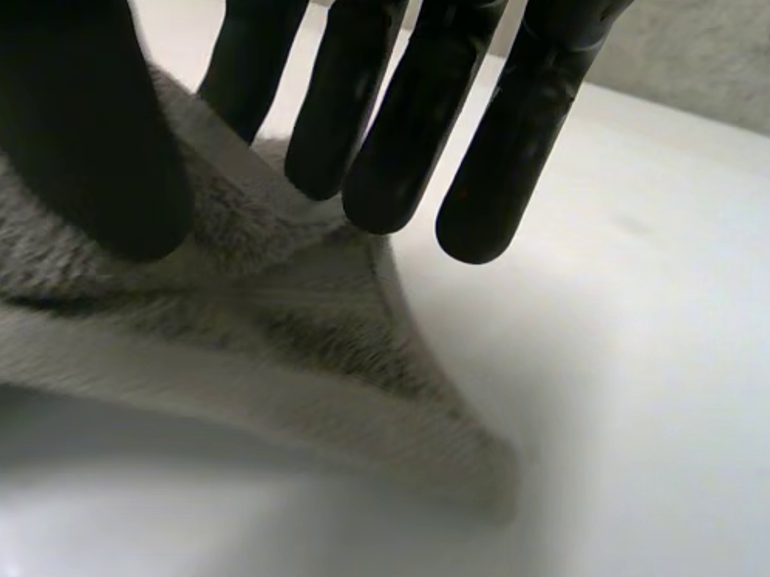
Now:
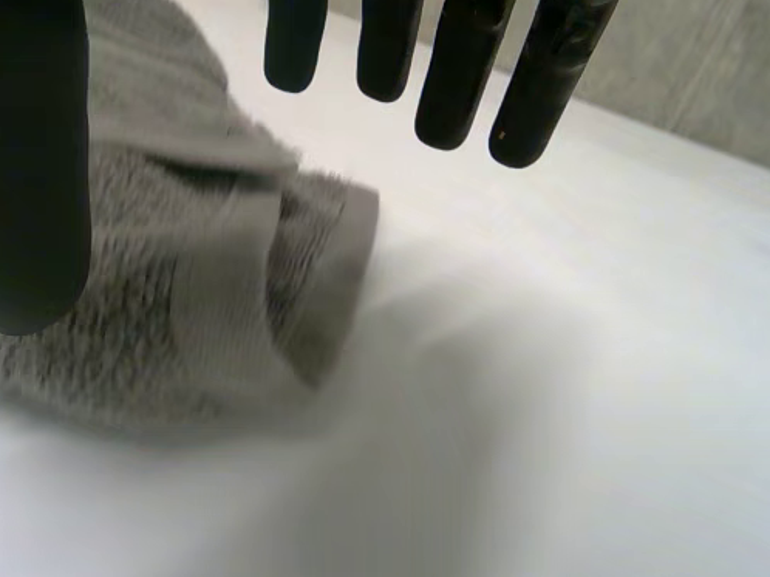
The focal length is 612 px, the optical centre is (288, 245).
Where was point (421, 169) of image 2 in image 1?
hidden
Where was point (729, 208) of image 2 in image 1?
hidden
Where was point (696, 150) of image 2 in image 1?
hidden
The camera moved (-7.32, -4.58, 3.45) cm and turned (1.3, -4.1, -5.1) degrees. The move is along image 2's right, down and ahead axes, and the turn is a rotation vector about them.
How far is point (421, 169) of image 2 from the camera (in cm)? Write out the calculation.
In image 1: hidden, so can't triangulate
Depth ≈ 34.1 cm
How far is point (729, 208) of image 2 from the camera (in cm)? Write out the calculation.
In image 1: hidden, so can't triangulate
Depth ≈ 40.0 cm
